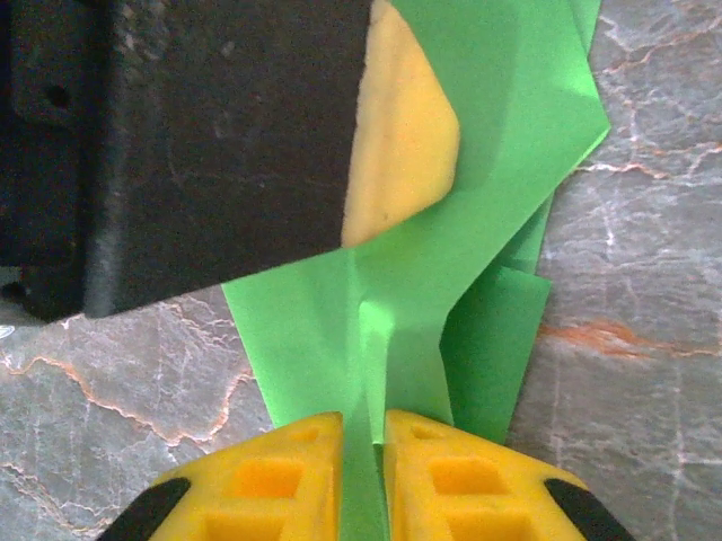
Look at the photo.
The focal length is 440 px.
### Out of point (x=232, y=326) and point (x=680, y=126), which is closer in?
point (x=680, y=126)

### What is the depth value of the green sheet seen at (x=496, y=135), in millimeters?
92

### I'd like to know the distance between point (x=690, y=19) and the green sheet seen at (x=496, y=135). (Unit: millimeters)
38

### how far is it point (x=680, y=126) to point (x=232, y=326)
(Unit: millimeters)
110

### From this vantage point, how far off is point (x=293, y=153), in millimeters?
61

### what is distance of point (x=690, y=19) to the camera
(Unit: millimeters)
80

### how far away is point (x=666, y=175) from point (x=579, y=443)
(Unit: millimeters)
51

### Roughly how far is point (x=197, y=221) from point (x=293, y=153) in the actual scene, in millimeters?
16

